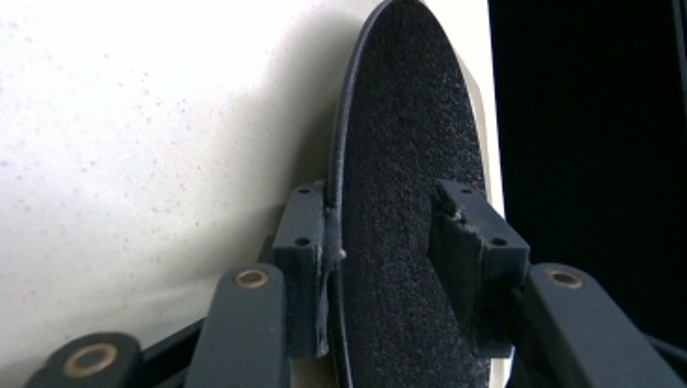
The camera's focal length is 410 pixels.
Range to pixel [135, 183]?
0.079 metres.
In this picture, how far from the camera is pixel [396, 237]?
It's roughly 0.163 metres from the lens.
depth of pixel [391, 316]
Looks like 0.146 metres.
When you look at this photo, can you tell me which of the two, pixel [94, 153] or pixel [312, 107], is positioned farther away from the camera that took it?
Pixel [312, 107].
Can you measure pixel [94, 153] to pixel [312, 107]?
About 0.076 metres apart.
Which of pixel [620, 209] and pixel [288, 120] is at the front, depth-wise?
Pixel [288, 120].
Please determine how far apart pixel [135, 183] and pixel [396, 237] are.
Roughly 0.106 metres.
